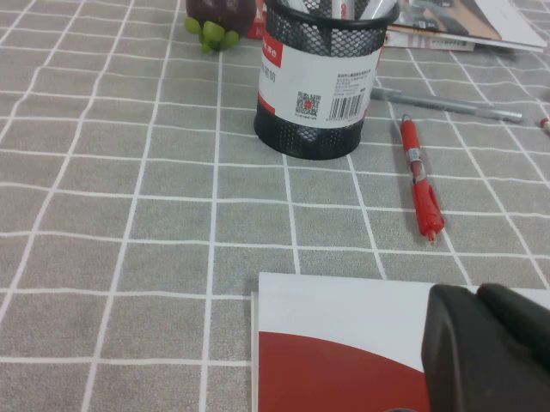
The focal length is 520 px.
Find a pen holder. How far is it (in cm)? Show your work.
Pixel: (320, 77)
Endpoints: (260, 71), (373, 81)
Span in the image = √((373 - 260)² + (81 - 71)²) = 113 px
True span ≈ 7.7 cm
Distance from the camera = focal length · true span / span in the image = 520 · 7.7 / 113 = 35.4 cm
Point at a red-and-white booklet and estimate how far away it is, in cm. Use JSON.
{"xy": [344, 344], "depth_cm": 25.2}
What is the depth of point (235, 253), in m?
0.296
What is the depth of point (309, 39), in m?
0.319
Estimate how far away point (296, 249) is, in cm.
30.4
